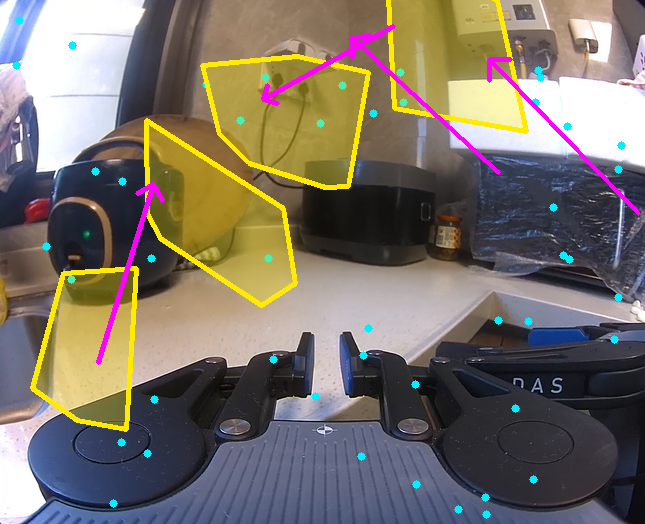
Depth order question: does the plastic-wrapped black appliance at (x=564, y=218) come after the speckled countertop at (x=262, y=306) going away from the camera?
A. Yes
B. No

A

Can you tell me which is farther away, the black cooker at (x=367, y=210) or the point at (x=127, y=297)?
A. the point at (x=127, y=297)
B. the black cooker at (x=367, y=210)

B

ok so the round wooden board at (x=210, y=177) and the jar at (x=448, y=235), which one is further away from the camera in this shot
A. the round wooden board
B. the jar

B

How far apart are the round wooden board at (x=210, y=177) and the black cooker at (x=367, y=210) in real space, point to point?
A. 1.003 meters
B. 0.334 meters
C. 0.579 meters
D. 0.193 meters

B

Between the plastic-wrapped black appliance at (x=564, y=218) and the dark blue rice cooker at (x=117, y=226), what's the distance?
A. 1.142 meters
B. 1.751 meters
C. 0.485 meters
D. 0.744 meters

D

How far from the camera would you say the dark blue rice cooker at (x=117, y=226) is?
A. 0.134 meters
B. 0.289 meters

B

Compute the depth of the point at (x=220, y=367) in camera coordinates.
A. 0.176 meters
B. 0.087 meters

B

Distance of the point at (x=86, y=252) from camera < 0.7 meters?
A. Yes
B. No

A

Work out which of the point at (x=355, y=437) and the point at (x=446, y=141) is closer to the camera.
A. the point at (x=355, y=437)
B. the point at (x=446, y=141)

A

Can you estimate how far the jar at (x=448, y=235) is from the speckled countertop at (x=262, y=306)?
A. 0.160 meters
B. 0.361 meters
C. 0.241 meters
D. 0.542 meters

D

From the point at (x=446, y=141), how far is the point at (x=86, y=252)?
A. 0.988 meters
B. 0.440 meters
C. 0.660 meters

A

